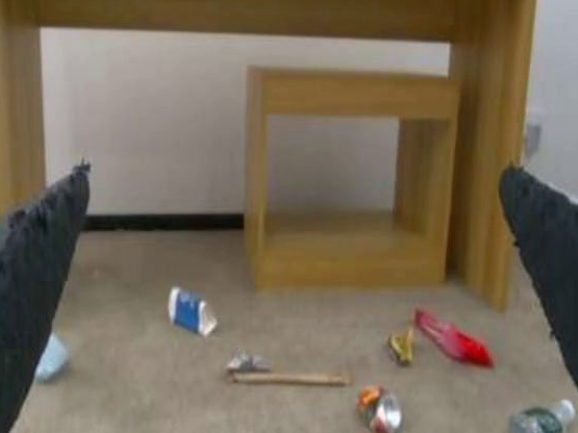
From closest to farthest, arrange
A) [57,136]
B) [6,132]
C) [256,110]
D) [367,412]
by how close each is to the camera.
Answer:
1. [367,412]
2. [6,132]
3. [256,110]
4. [57,136]

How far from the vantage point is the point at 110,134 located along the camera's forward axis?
1.756 m

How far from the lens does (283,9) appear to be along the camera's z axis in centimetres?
151.8

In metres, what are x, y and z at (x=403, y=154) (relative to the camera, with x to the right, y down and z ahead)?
(0.396, -0.164, 1.772)

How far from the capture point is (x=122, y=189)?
1.792 m

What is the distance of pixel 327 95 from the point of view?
4.592 feet

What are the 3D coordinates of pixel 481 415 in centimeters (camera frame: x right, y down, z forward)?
(37.9, 29.6, 102.5)

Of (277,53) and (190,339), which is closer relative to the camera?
(190,339)

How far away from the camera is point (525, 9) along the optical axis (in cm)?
129.5

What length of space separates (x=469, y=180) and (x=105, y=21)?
1.148 metres

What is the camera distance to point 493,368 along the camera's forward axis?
3.858 feet

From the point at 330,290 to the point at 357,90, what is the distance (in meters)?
0.443

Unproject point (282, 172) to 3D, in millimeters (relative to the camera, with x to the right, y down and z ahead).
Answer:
(-29, -127, 1897)

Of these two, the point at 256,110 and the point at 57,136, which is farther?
the point at 57,136

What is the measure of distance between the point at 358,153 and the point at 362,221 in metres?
0.262

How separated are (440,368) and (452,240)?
559 mm

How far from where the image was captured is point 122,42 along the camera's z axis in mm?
1717

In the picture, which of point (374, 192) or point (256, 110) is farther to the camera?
point (374, 192)

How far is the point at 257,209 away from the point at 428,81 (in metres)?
0.567

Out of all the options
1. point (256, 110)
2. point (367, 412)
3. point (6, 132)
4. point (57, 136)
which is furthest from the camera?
point (57, 136)

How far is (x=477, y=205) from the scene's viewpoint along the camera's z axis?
4.936 ft

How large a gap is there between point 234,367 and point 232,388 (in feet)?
0.107

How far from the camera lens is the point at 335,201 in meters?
1.951
